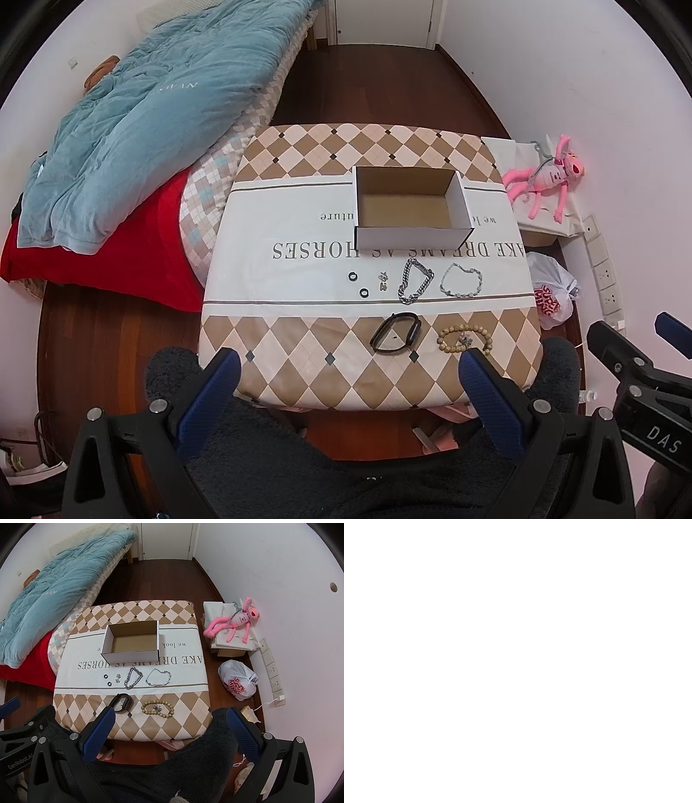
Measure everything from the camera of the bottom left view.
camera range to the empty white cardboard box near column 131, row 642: 45.9 cm
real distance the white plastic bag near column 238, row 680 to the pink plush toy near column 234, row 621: 41.2 cm
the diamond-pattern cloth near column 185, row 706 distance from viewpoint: 38.4 cm
